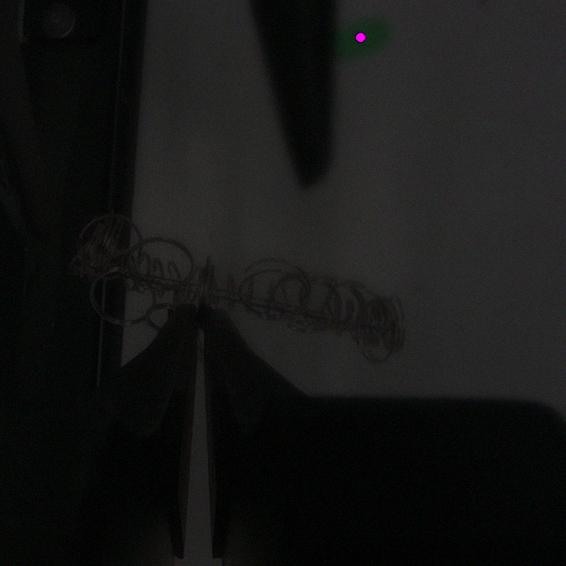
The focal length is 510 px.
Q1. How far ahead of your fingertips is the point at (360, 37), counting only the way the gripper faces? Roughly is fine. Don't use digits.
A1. Eleven inches.

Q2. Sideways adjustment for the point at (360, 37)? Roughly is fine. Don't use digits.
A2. Right by five inches.

